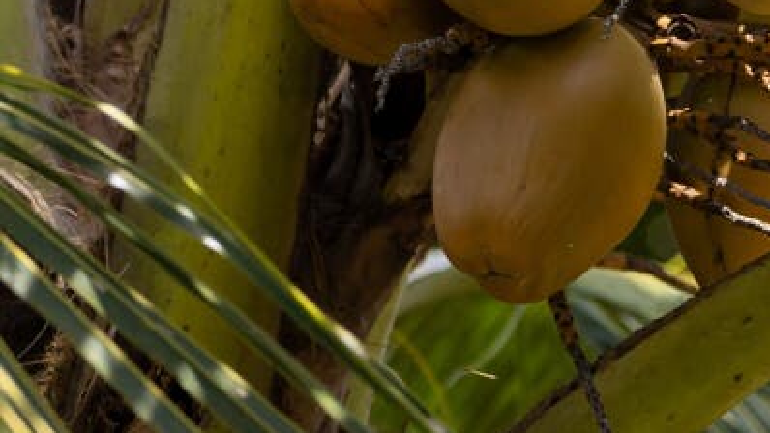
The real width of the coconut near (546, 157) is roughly 17.8 centimetres.
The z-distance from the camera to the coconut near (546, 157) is 214.9 centimetres.
